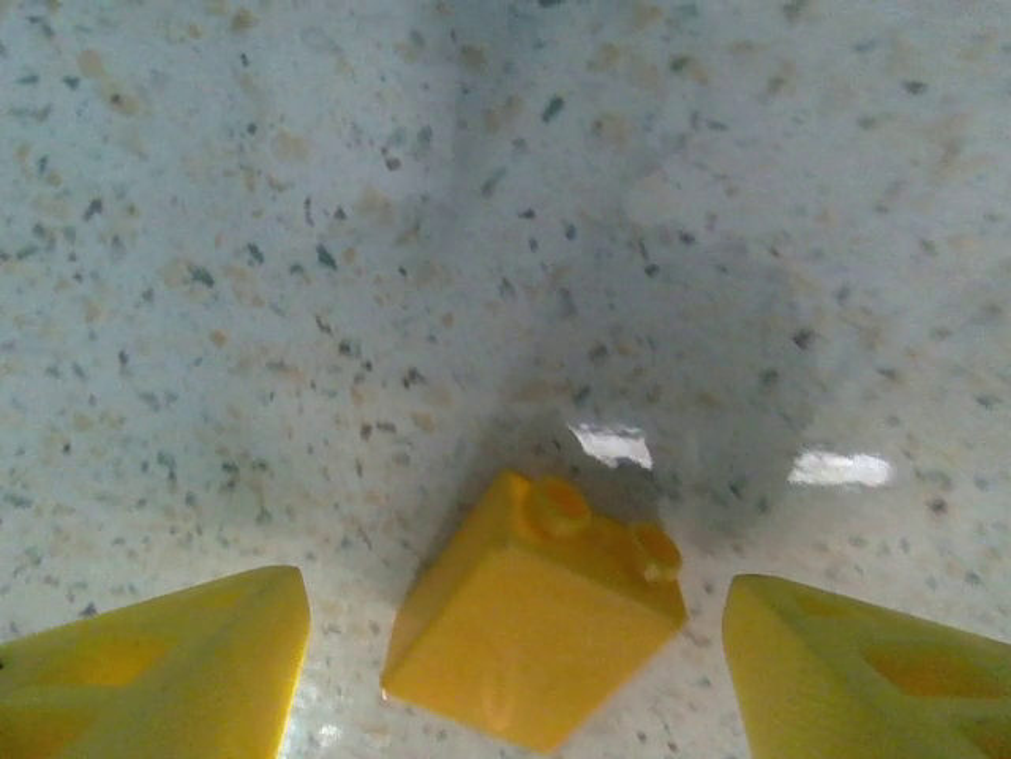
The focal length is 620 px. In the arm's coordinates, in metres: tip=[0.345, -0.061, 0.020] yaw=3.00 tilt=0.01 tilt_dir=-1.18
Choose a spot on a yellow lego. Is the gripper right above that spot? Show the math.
Yellow lego: pixel (548, 600)
Spot straight below the gripper: (513, 604)
Error right in the image ≈ 0.005 m
Error up in the image ≈ 0.008 m
Image right, in the arm's axes = (cos(yaw), sin(yaw)) = (cos(3.00), sin(3.00)) = (-0.990, 0.141)
Image up, in the arm's axes = (-sin(yaw), cos(yaw)) = (-0.141, -0.990)
Move = error right × image right + error up × image up = 0.005 × (-0.990, 0.141) + 0.008 × (-0.141, -0.990) = (-0.006, -0.007) m
Goal = tip + move = (0.345, -0.061) + (-0.006, -0.007) = (0.339, -0.068) m
Length of the move = √((-0.006)² + (-0.007)²) = 0.009 m
Lined up (within 0.02 m)? 0.009 < 0.02, so yes
